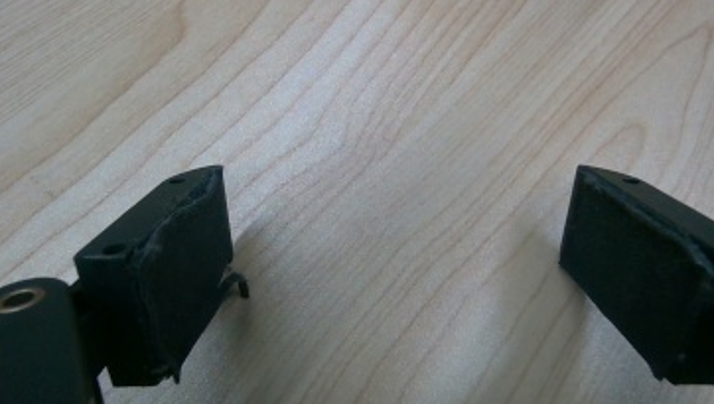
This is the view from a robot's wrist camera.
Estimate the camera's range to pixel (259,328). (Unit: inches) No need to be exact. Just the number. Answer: 4
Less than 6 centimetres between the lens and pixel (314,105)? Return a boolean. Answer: false
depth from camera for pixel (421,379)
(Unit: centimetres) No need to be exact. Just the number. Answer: 9
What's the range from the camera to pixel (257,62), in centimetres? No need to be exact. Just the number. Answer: 13
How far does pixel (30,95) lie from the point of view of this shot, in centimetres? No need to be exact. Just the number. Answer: 12
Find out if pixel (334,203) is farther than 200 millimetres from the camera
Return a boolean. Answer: false
